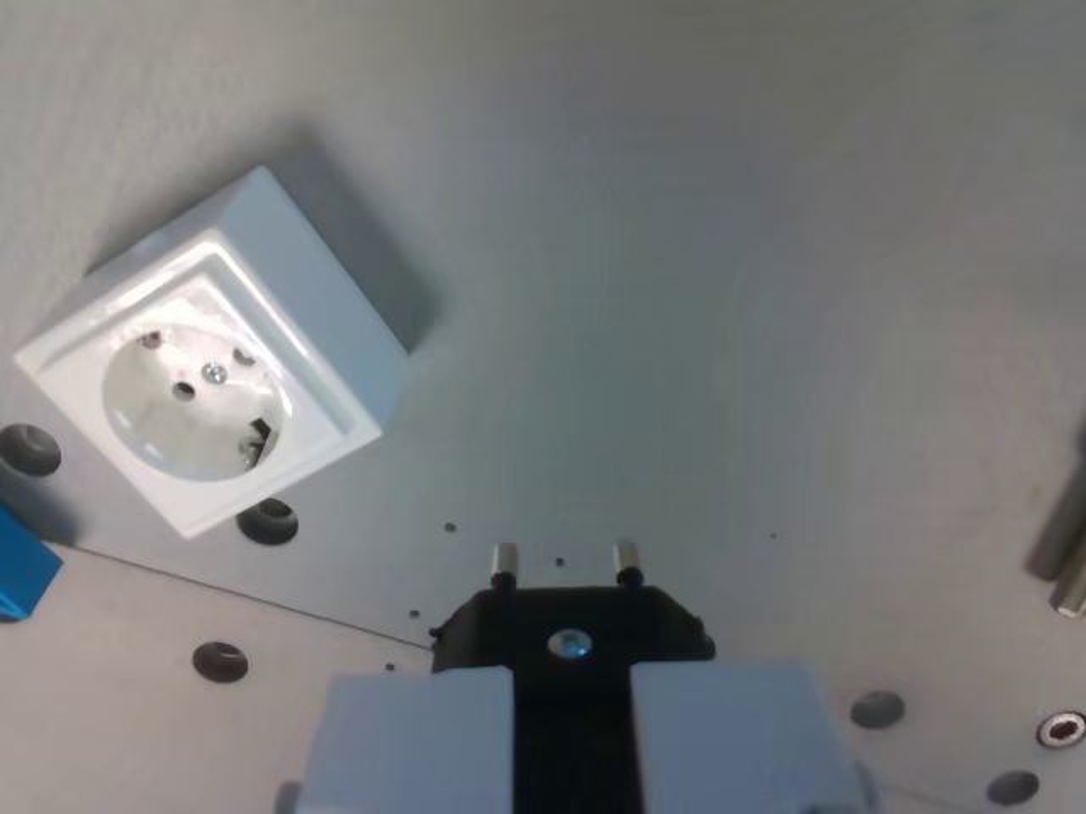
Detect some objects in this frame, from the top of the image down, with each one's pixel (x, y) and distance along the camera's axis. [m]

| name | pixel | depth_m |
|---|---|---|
| white power socket | [228, 356] | 0.255 |
| metal screw | [216, 373] | 0.257 |

